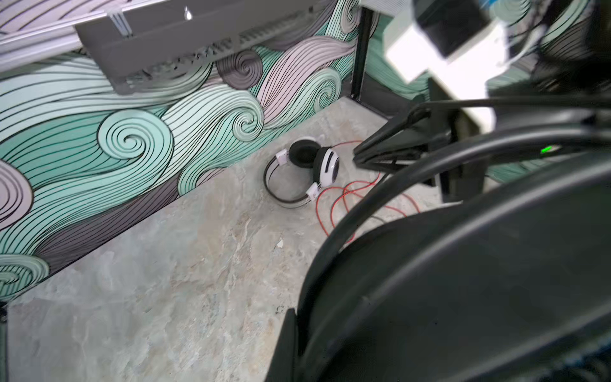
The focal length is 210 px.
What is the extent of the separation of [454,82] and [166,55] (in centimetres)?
37.3

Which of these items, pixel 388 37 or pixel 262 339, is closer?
pixel 388 37

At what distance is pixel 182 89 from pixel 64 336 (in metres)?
0.557

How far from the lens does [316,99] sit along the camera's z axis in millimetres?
806

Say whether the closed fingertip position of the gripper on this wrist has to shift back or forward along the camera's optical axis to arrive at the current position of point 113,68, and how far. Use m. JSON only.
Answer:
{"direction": "forward", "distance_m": 0.200}

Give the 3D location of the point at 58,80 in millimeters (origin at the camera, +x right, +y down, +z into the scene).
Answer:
(-425, -192, 376)

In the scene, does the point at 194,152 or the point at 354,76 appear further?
the point at 354,76

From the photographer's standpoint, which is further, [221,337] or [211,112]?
[211,112]

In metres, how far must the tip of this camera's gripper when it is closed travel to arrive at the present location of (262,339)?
0.400

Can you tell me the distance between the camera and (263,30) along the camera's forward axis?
0.397 metres

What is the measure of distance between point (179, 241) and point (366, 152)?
52.9cm

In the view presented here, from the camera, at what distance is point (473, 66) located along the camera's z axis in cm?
13.1

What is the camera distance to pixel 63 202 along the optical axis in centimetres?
47.8

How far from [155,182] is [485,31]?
0.690 m

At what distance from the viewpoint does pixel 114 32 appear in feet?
1.161

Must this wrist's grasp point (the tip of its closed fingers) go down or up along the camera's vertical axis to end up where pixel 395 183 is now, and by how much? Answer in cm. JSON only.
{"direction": "up", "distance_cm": 5.5}

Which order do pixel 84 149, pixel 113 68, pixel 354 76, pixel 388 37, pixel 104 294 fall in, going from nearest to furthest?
pixel 388 37 → pixel 113 68 → pixel 84 149 → pixel 104 294 → pixel 354 76

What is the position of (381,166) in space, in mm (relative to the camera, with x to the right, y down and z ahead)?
(81, -29, 218)

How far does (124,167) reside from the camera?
521mm

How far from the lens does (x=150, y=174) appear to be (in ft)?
1.869

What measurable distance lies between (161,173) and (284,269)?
0.416 metres

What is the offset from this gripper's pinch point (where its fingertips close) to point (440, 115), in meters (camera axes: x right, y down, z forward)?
(0.110, -0.110, 0.074)

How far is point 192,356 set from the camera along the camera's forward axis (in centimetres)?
41.6

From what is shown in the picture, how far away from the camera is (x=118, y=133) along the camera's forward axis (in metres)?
0.476

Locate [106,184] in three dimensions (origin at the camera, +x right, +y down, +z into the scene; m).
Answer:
(-0.467, -0.027, 0.515)

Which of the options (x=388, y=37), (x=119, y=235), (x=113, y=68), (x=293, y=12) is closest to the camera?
(x=388, y=37)

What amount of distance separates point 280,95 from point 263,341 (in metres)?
0.633
